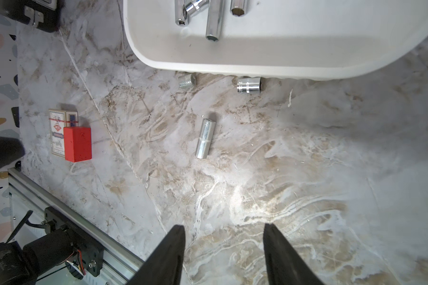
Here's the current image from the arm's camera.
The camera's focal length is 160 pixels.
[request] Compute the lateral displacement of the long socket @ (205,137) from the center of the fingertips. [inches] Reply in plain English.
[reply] The side offset from the fingertips to the long socket @ (205,137) works out to 1.0 in to the left.
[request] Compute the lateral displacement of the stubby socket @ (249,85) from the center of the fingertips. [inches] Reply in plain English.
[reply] The side offset from the fingertips to the stubby socket @ (249,85) works out to 1.0 in to the right.
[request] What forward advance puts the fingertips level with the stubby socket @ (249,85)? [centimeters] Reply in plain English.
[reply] In the gripper's forward direction, the gap from the tips to the stubby socket @ (249,85) measures 12.4 cm.
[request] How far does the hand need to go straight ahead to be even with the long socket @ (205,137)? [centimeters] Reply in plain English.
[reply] The forward offset of the long socket @ (205,137) from the gripper's fingertips along the gripper's axis is 12.2 cm.
